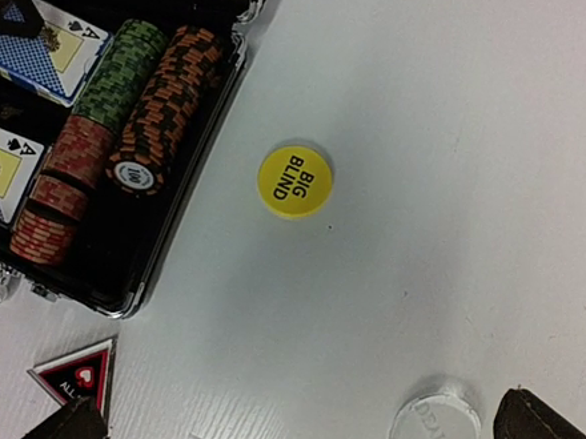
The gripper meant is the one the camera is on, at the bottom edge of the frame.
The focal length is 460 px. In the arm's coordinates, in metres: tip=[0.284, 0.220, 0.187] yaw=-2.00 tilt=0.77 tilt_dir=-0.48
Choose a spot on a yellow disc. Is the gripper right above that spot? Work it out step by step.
Yellow disc: at (294, 180)
Going straight down, the gripper lands at: (283, 371)
Offset right in the picture ≈ 0.009 m
Offset up in the picture ≈ 0.126 m
Picture right, in the arm's axes = (cos(yaw), sin(yaw)) = (cos(-2.00), sin(-2.00)) = (-0.416, -0.909)
Picture up, in the arm's axes = (-sin(yaw), cos(yaw)) = (0.909, -0.416)
Move = offset right × picture right + offset up × picture up = 0.009 × (-0.416, -0.909) + 0.126 × (0.909, -0.416) = (0.111, -0.061) m
Goal = tip + move = (0.284, 0.220) + (0.111, -0.061) = (0.395, 0.159) m
Length of the move = √(0.111² + (-0.061)²) = 0.127 m
Lined up (within 0.02 m)? 0.127 ≥ 0.02, so no
